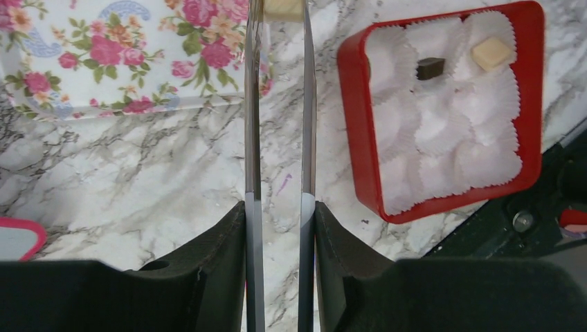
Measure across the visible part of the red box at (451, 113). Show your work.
Actual size ≈ 19.5 cm
Edge pixels: (347, 129), (541, 100)
Size in pixels = √((541 - 347)² + (129 - 100)²) = 196 px
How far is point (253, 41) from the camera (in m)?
0.147
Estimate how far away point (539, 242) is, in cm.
40.7
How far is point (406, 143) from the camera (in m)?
0.314
